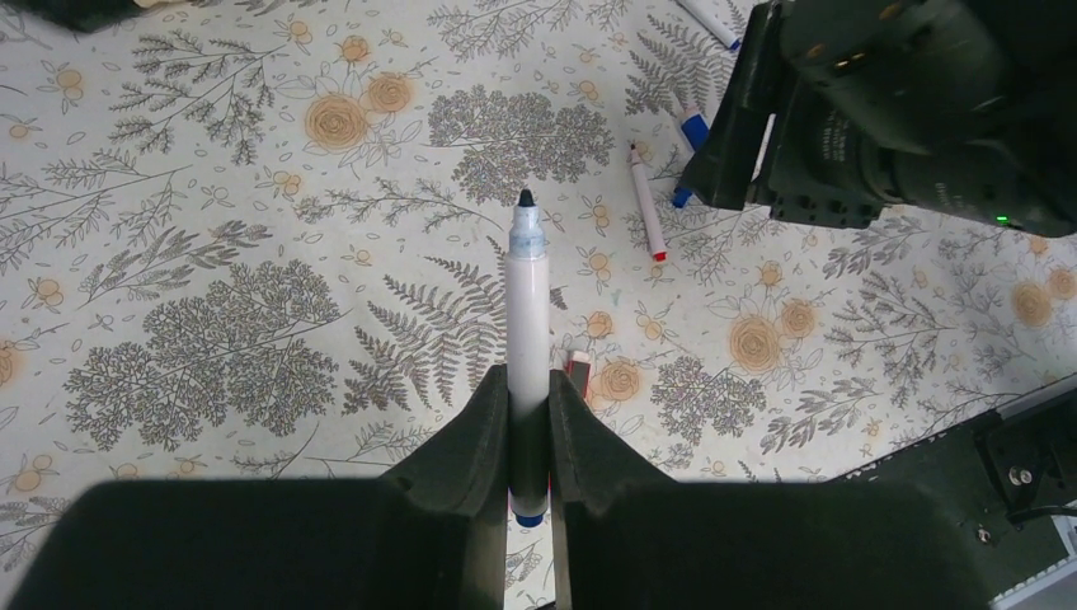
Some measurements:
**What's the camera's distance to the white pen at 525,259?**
approximately 10.7 centimeters

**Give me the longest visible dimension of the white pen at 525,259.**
approximately 7.5 centimeters

